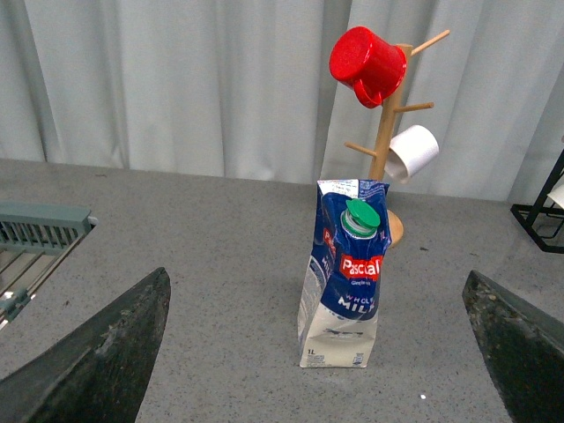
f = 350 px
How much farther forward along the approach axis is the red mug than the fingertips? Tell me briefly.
35.4cm along the approach axis.

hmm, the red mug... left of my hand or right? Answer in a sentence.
The answer is right.

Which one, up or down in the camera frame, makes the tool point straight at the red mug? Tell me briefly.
Up, toward the red mug.

